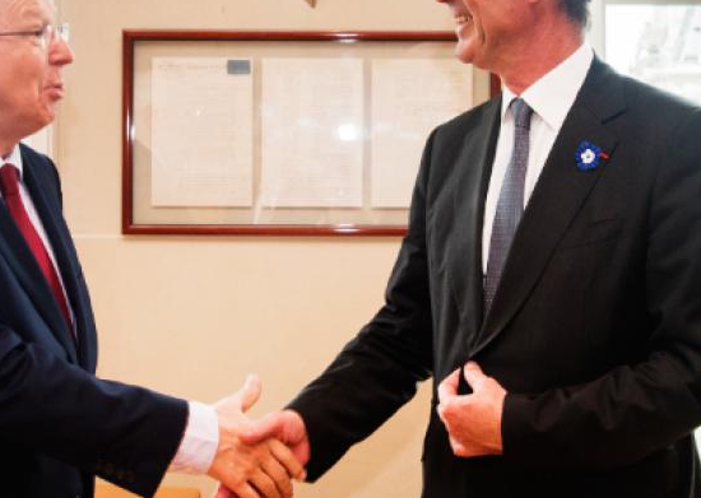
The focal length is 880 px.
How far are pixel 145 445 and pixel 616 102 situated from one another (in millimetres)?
880

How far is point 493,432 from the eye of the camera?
1.22 meters

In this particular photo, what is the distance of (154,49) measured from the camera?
2234mm

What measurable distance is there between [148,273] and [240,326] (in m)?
0.27

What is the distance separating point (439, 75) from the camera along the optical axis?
228 centimetres

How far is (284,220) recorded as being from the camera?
2252 millimetres

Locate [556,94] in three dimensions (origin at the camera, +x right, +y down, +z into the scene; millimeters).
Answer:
(322, -242, 1418)

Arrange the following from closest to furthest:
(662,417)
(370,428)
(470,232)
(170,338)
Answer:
(662,417) → (470,232) → (370,428) → (170,338)

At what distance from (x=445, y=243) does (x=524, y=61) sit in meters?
0.33

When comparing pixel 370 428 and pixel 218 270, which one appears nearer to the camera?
pixel 370 428

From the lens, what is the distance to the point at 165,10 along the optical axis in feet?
7.34

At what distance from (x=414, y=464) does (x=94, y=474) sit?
3.53 feet

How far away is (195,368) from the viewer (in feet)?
7.30

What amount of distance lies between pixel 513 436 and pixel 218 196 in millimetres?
1243

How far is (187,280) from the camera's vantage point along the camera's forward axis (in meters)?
2.23

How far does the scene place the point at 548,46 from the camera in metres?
1.47

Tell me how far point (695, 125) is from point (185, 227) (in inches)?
51.7

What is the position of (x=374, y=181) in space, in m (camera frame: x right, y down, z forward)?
(0.06, -0.17, 2.27)

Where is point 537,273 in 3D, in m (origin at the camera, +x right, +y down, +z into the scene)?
(0.26, 0.03, 1.27)

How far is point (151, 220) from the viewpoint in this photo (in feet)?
7.30

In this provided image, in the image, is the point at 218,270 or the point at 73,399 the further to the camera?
the point at 218,270

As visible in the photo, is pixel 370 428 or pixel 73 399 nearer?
pixel 73 399

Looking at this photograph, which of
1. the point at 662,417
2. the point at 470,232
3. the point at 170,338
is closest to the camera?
the point at 662,417
